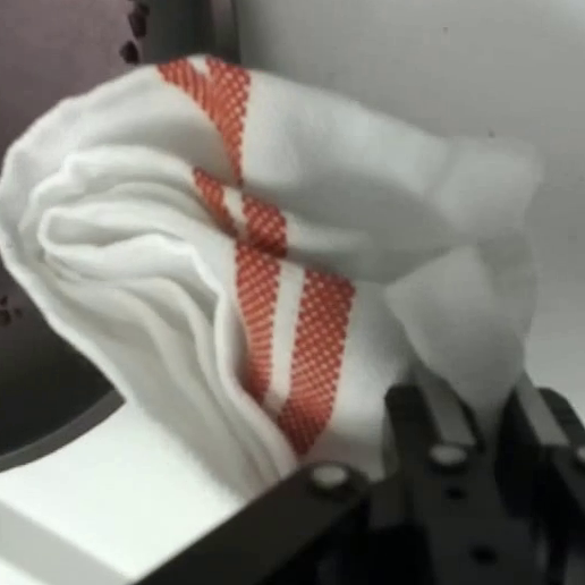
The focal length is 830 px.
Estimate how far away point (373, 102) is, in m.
0.271
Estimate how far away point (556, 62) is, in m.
0.259
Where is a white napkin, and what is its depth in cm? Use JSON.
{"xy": [265, 248], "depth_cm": 16.1}
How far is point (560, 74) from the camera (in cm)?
26.1
